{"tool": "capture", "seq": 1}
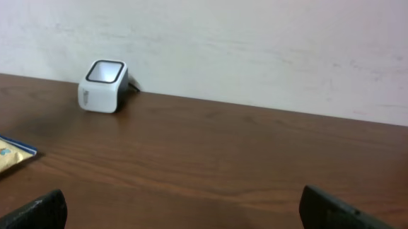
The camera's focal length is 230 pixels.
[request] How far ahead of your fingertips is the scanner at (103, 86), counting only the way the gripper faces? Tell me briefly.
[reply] The scanner at (103, 86): 38.0 cm.
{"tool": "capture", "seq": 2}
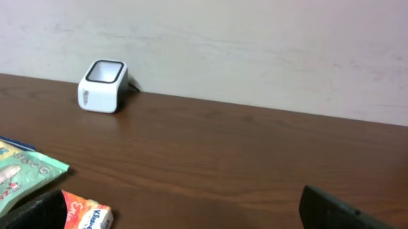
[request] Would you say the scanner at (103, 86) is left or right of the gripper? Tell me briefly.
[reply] The scanner at (103, 86)? left.
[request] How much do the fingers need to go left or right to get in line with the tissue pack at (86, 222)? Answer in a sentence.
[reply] I'd say 9.9 cm to the left.
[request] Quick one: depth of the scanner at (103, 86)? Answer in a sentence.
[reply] I'd estimate 46.1 cm.
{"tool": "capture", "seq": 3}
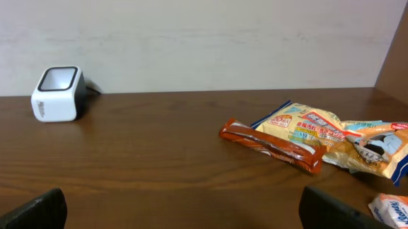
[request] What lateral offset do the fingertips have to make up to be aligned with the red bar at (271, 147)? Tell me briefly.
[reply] Approximately 14.3 cm to the right.
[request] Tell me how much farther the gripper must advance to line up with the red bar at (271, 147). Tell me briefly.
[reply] Roughly 24.3 cm.
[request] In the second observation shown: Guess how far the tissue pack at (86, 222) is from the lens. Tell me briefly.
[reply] Maybe 24.1 cm.
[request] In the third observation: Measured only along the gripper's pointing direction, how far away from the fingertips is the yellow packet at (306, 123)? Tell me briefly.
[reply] About 26.9 cm, forward only.
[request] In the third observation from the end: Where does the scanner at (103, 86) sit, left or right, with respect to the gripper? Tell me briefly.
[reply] Left, that's it.
